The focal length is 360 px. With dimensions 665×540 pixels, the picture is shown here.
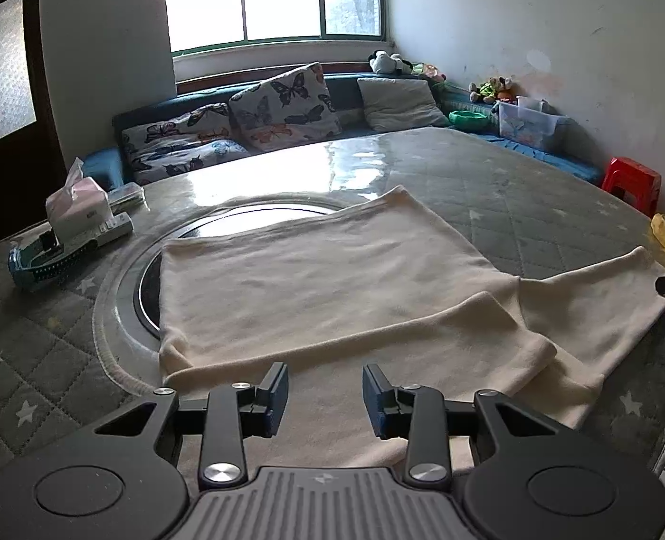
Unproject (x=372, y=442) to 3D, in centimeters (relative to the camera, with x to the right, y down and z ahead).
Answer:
(2.0, 8.7, 16.2)

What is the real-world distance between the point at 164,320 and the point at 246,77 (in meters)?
2.39

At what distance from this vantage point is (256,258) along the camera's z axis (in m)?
0.33

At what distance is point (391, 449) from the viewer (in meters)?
0.15

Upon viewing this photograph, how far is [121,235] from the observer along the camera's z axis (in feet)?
1.26

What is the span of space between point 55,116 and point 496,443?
2320 mm

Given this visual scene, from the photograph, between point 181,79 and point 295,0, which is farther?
point 295,0

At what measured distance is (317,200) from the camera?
1.442 ft

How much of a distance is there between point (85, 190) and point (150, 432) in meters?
0.46

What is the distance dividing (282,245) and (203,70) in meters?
2.59

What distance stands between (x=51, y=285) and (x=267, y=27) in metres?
2.99

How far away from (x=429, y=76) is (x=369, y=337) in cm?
286.0

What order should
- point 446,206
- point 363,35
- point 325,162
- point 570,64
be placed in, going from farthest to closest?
1. point 363,35
2. point 570,64
3. point 325,162
4. point 446,206

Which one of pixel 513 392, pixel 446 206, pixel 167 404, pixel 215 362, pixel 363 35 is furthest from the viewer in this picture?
pixel 363 35

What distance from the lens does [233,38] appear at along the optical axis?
235.3 cm

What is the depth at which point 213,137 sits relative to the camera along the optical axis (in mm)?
1766

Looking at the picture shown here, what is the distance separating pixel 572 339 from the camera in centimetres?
22.2

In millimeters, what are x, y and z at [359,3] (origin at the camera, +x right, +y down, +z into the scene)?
(277, -2580, 2676)

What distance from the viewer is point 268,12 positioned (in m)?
2.37

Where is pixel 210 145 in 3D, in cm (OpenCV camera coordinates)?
(-62.7, -65.0, 166.6)

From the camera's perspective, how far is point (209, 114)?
174.6cm

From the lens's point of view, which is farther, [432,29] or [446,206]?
[432,29]

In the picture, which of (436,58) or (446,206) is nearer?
(446,206)
